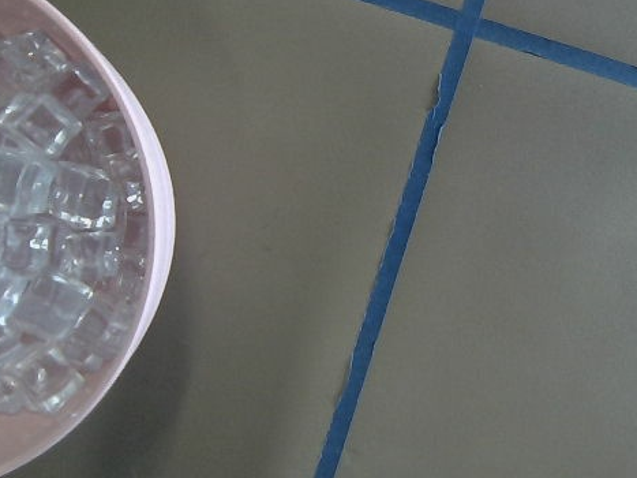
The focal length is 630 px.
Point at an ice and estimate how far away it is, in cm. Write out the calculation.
Location: (85, 195)
Opposite edges: (79, 226), (90, 167)
Apparent size = sqrt((90 - 79)**2 + (226 - 167)**2) = 60 px
Physical size ~ 2.5 cm
Depth = focal length * physical size / apparent size = 630 * 2.5 / 60 = 26.2 cm
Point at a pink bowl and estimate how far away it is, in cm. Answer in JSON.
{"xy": [6, 441], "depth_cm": 24.2}
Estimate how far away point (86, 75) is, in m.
0.271
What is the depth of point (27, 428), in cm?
24.8
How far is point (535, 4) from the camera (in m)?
0.316
